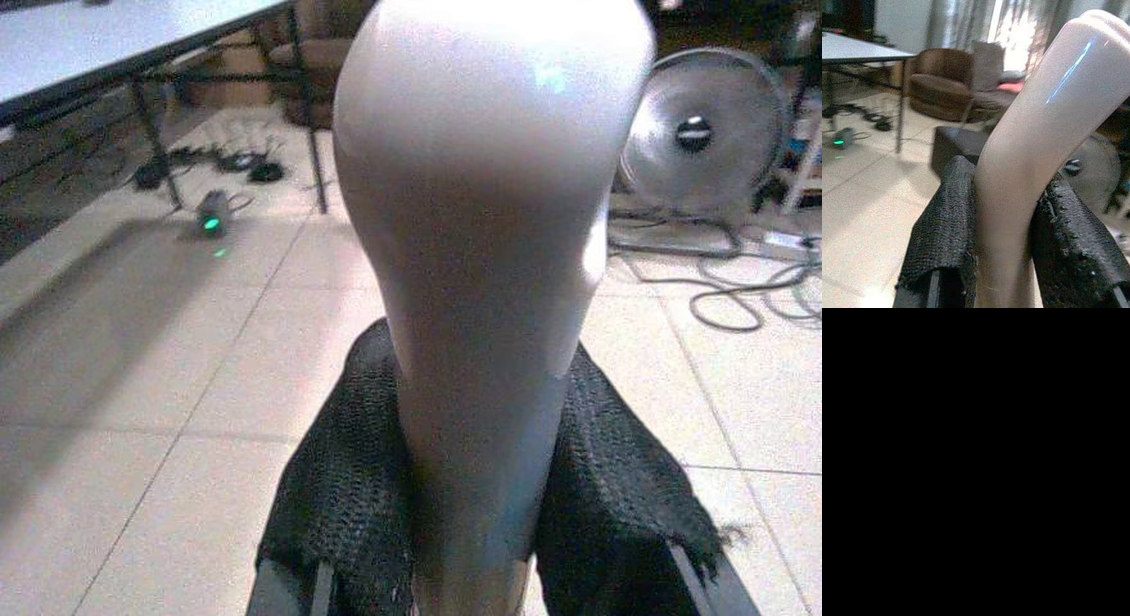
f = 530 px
### Am I right that point (789, 117) is closer to the camera than point (15, 537), or not? Return a boolean.
false

### How far into the scene is point (78, 567), counting from the camera?
0.813m

### Check whether the distance from the camera to point (703, 277) exceeds 2m. Return a boolean.
false

### Tell me the distance from the viewpoint to point (537, 479).
0.063m

### From the viewpoint of this shot, is point (352, 488) under 0.027m away? Return a boolean.
false

### Is point (530, 478) nearer than 0.084m to the camera or not? Return a boolean.
true

### I'm wondering how far point (703, 277) is from point (78, 567).
1.435m

